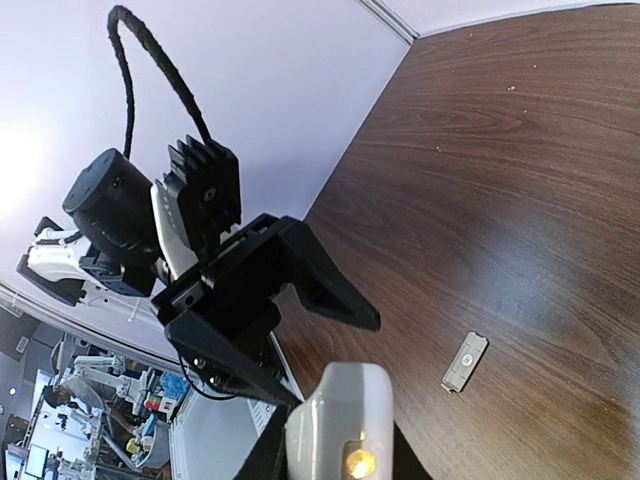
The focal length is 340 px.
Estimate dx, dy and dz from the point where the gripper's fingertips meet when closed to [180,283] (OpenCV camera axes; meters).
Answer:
(-0.087, -0.028, 0.095)

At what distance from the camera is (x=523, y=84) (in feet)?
1.20

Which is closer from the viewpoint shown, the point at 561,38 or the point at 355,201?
the point at 561,38

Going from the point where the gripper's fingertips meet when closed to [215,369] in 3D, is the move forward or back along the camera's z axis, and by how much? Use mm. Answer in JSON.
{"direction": "forward", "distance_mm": 88}

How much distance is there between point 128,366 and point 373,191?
1.30 m

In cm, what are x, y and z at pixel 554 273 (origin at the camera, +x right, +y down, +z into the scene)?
(20.4, 3.2, 25.4)

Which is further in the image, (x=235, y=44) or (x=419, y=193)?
(x=235, y=44)

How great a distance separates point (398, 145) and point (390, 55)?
0.34 meters

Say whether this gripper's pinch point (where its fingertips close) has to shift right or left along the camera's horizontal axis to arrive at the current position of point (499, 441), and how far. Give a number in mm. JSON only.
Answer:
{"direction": "right", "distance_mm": 146}

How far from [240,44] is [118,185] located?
55.2cm

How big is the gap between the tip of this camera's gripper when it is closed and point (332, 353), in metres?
0.38

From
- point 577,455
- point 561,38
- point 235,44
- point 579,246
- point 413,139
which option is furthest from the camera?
point 235,44

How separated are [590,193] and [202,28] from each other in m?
0.70

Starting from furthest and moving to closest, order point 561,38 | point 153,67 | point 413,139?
point 153,67 > point 413,139 > point 561,38

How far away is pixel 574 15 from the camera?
320 mm

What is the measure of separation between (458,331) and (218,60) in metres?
0.64

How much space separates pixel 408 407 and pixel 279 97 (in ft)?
2.04

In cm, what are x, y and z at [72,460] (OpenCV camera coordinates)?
(-238.9, 210.4, 210.1)

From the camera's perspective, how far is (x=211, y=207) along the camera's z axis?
0.16 metres

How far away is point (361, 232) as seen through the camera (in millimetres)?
529

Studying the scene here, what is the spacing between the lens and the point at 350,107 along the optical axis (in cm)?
73.6

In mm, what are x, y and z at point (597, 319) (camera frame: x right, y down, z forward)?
(217, 65, 205)

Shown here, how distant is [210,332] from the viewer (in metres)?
0.16

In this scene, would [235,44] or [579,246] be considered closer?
[579,246]

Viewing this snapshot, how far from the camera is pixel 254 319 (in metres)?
0.22

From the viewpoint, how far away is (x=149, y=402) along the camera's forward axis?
2.829ft

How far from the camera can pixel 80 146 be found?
1.797 ft
